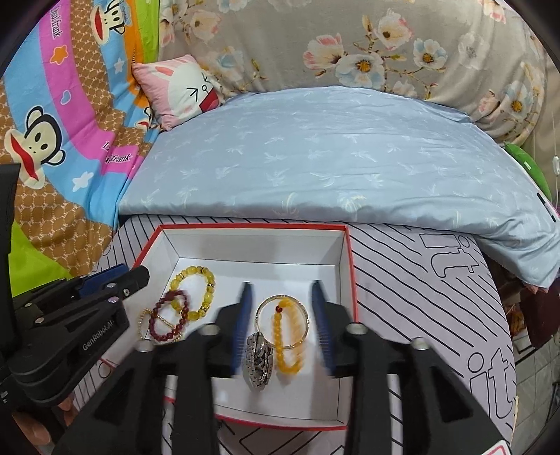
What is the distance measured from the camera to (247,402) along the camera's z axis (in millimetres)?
156

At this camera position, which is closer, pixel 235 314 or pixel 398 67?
pixel 235 314

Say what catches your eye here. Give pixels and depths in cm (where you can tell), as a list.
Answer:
- metal watch (259,362): 17.3 cm
- striped sheet (420,280): 22.1 cm
- thin gold bangle (260,308)
- orange bead bracelet (289,345)

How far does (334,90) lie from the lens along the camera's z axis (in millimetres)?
771

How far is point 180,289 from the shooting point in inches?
9.32

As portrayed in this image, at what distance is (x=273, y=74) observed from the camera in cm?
78.9

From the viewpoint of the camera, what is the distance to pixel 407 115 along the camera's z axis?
0.592 metres

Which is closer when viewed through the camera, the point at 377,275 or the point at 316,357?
the point at 316,357

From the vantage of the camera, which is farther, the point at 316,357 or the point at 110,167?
the point at 110,167

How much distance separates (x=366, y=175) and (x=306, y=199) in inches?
4.76

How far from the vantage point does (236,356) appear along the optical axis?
0.231 ft

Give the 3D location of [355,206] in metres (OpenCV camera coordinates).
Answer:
(0.101, -0.039, 0.282)

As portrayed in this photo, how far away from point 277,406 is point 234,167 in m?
0.377

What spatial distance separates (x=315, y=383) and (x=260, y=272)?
0.476ft

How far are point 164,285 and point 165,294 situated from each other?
0.026 metres

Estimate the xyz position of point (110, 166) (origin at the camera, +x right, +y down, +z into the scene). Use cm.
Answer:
(-44.3, -17.9, 41.3)

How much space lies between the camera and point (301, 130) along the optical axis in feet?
1.633

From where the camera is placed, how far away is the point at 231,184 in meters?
0.346
